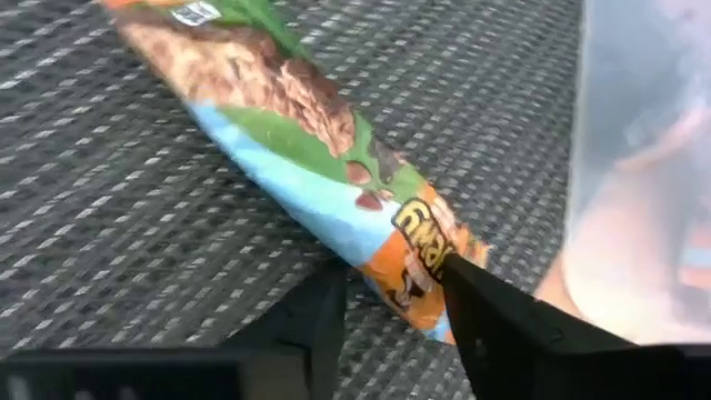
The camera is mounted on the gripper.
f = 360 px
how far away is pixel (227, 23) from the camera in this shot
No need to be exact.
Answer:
9 cm
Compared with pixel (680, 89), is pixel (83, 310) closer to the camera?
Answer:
yes
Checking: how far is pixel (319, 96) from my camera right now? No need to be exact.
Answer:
9 cm
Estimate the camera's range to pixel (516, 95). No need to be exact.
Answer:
15 cm
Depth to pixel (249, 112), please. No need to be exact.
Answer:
9 cm
